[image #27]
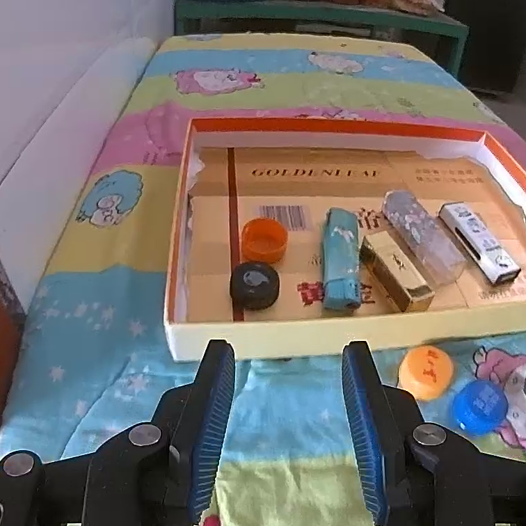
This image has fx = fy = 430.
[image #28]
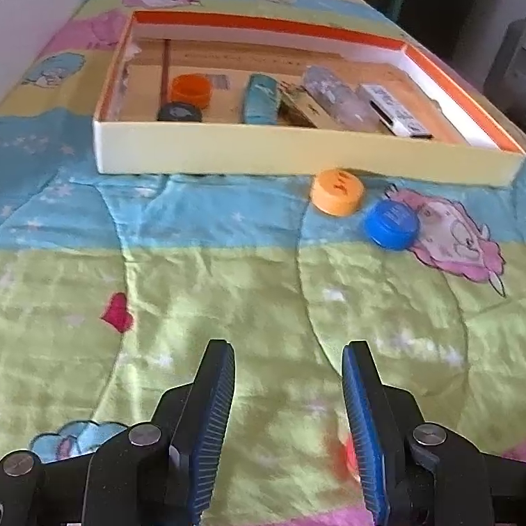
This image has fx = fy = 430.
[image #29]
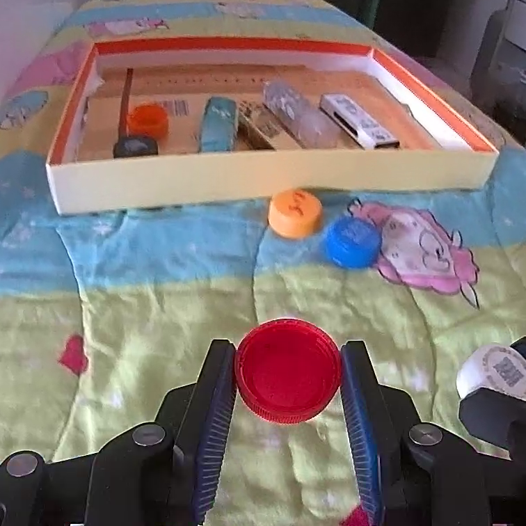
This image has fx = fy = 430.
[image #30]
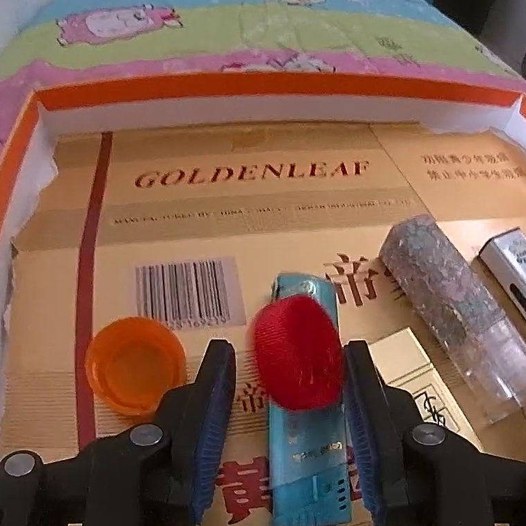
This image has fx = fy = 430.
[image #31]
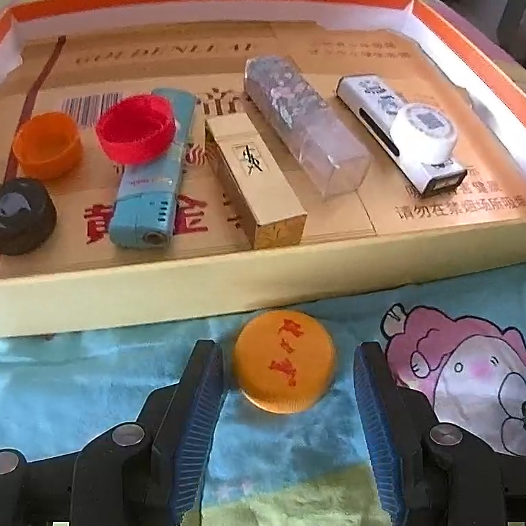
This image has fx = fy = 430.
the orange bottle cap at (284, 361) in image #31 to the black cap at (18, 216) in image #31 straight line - 10.8 cm
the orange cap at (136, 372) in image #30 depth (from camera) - 11.7 cm
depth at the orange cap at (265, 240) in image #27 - 28.7 cm
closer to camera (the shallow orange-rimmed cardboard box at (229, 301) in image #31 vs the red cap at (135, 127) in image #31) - the shallow orange-rimmed cardboard box
